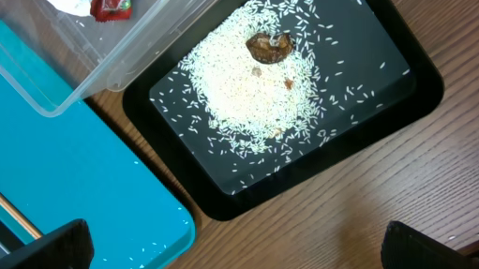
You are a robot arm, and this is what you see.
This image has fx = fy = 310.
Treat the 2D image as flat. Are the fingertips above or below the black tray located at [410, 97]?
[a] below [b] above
a
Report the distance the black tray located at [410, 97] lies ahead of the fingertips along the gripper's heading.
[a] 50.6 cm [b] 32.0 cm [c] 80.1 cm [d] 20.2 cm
d
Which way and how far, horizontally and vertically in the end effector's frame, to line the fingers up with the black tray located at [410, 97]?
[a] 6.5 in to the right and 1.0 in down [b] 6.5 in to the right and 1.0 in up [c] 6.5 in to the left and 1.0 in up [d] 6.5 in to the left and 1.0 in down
a
